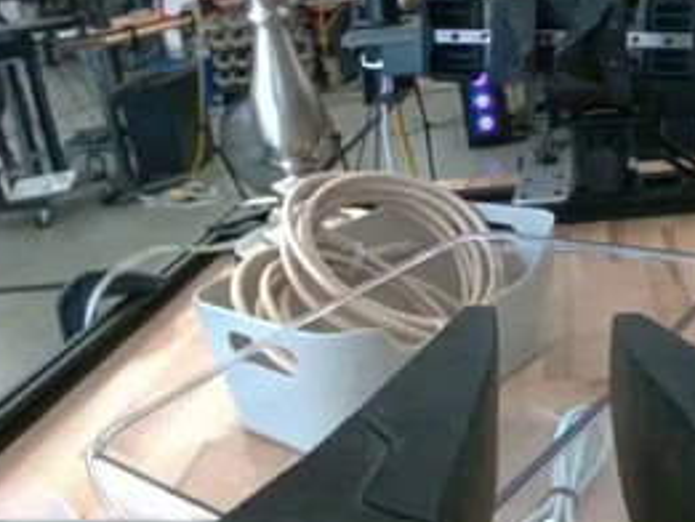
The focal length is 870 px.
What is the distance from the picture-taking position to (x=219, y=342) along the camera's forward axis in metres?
0.527

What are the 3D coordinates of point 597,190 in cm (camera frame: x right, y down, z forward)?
(22.9, -6.4, 76.4)

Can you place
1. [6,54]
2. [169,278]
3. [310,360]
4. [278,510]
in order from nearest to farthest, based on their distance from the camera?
[278,510], [310,360], [169,278], [6,54]

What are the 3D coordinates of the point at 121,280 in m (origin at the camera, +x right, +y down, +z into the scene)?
(-0.179, 0.015, 0.733)

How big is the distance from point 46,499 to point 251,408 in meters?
0.114

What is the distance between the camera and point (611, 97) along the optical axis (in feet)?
2.324

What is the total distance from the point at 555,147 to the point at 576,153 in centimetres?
2.6

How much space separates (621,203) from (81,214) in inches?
157.14

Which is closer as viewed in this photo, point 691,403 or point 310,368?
point 691,403

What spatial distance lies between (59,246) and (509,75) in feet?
11.941

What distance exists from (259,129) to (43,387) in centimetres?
24.6

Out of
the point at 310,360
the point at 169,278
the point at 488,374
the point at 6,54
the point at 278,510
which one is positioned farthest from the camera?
the point at 6,54

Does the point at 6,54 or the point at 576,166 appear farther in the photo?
the point at 6,54

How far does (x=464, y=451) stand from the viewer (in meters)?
0.073

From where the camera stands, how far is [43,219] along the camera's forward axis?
4.425 metres

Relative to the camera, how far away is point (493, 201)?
838mm

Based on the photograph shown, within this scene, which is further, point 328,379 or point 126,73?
point 126,73

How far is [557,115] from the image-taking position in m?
0.743

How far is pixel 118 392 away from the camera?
0.605 m

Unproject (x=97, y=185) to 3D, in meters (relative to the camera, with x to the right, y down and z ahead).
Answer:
(-1.298, -0.409, 4.779)

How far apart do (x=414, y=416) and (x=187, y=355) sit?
1.888 ft

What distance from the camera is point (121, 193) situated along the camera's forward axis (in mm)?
4616

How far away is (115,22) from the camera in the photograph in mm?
4678
